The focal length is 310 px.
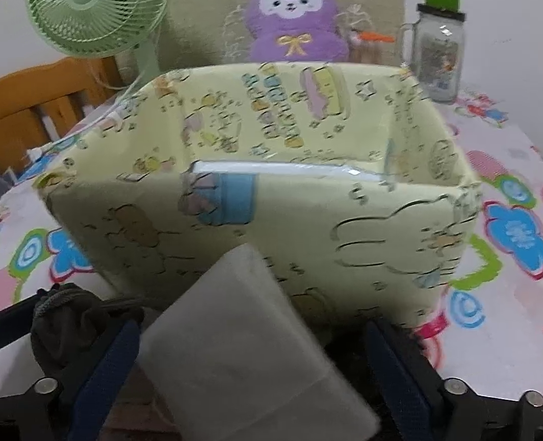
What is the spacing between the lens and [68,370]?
7.0cm

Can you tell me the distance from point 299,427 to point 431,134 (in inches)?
5.50

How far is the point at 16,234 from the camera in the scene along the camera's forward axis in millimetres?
251

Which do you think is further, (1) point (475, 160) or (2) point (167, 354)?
(1) point (475, 160)

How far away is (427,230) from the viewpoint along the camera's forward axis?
0.102m

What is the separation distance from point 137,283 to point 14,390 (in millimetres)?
129

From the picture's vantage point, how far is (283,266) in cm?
12.7

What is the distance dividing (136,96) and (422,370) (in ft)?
0.745

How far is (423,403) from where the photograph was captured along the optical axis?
6.5 cm

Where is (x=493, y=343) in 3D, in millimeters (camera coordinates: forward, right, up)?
(142, 134, -71)

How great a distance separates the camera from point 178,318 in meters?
0.110

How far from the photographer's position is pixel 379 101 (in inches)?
8.35

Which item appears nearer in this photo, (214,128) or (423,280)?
(423,280)

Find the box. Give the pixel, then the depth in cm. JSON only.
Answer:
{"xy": [267, 192], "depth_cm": 10.3}

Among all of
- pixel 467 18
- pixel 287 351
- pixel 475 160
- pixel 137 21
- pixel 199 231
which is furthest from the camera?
pixel 467 18

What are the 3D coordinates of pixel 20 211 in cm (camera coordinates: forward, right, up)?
(28.2, -29.3, 1.5)

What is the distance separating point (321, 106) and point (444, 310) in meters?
0.165

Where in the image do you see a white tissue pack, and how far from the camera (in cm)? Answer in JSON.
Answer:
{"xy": [253, 371], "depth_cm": 9.7}

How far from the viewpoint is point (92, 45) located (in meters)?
0.323
